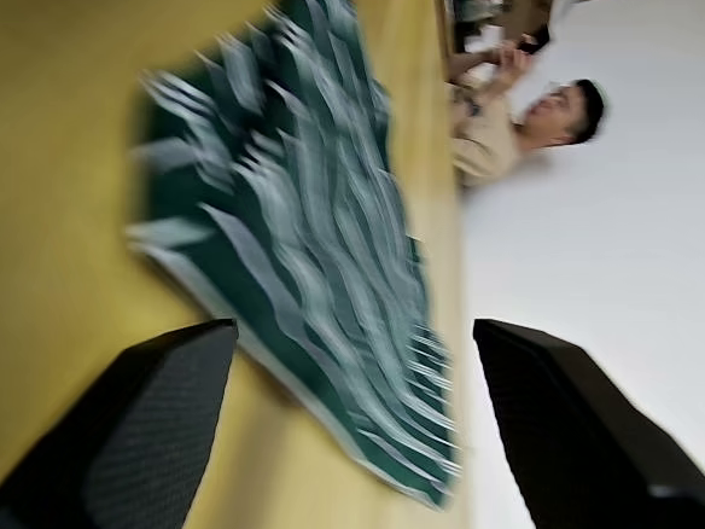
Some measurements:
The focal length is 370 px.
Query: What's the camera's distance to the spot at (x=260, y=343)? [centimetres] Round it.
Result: 14cm
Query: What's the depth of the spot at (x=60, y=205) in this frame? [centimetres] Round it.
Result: 9cm
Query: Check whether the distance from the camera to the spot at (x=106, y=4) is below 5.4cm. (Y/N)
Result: N
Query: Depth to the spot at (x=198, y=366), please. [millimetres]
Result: 79mm
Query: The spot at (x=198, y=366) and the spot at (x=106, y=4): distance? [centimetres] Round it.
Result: 10cm
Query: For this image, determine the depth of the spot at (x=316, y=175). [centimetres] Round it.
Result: 19cm
